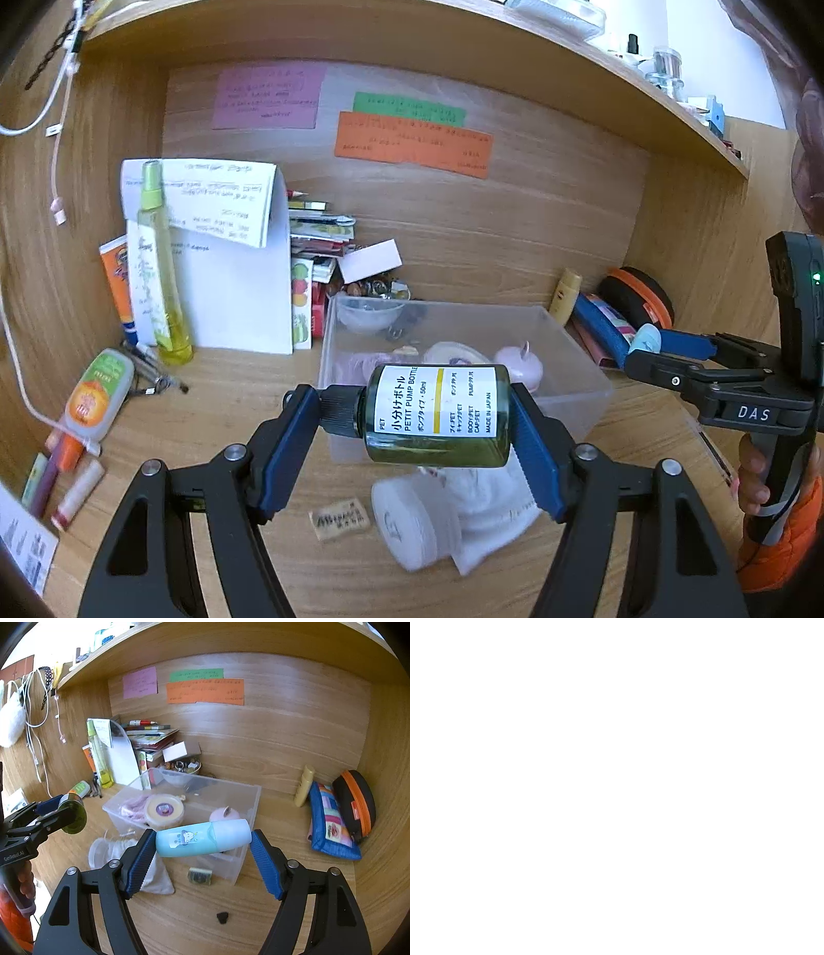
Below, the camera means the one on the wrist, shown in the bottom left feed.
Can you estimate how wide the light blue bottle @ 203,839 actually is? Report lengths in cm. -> Approximately 2 centimeters
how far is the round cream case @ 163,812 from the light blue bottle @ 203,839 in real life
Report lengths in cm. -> Approximately 16 centimeters
